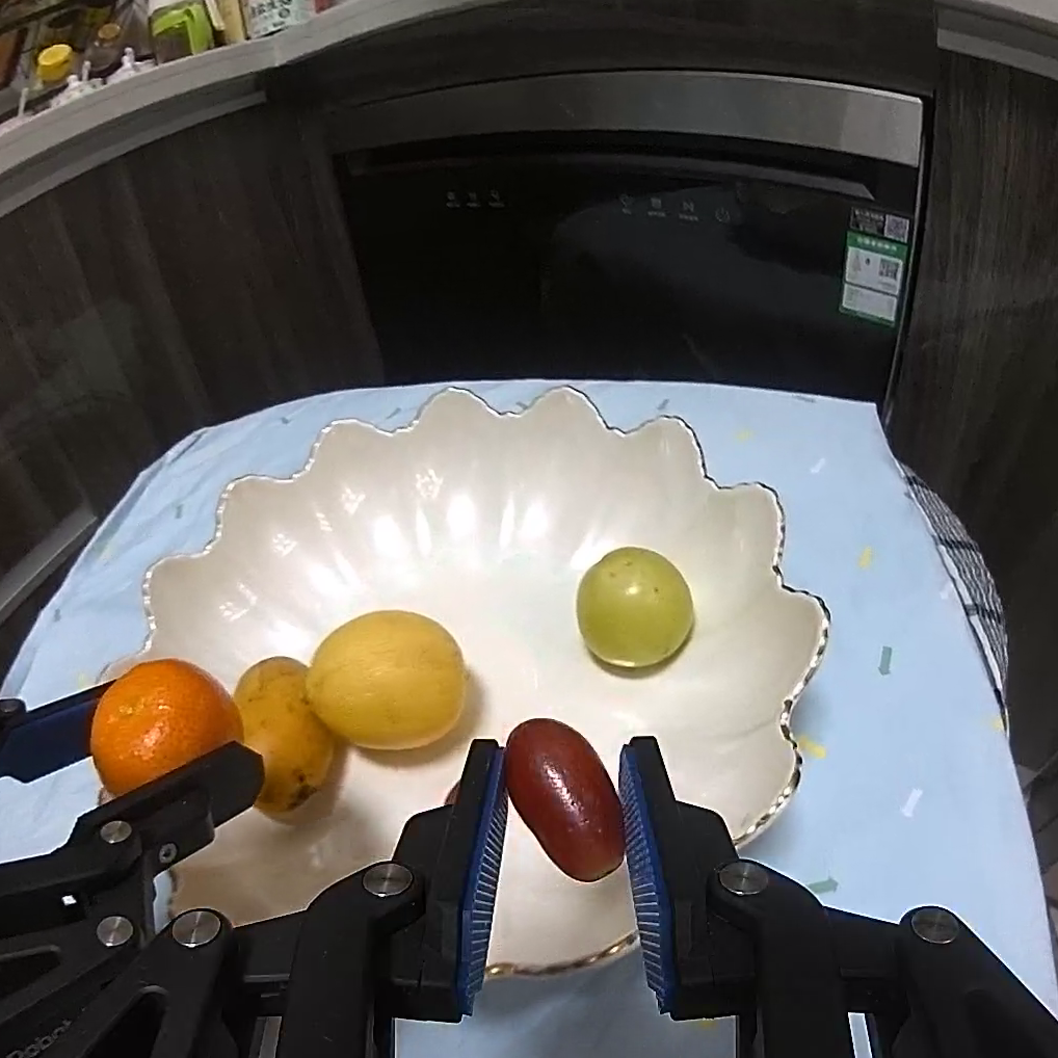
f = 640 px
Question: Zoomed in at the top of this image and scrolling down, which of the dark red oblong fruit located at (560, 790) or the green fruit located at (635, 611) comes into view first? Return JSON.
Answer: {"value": "the green fruit"}

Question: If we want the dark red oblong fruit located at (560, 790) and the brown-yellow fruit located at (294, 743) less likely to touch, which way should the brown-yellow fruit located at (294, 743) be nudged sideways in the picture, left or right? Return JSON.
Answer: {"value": "left"}

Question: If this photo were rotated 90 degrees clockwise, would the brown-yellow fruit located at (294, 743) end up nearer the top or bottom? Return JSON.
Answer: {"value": "top"}

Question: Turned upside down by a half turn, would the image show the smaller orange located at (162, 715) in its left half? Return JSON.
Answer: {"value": "no"}

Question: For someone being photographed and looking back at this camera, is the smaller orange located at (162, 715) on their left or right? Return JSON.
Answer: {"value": "right"}

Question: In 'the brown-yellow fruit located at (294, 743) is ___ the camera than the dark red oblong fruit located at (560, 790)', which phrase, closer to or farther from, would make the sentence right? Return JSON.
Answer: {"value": "farther from"}

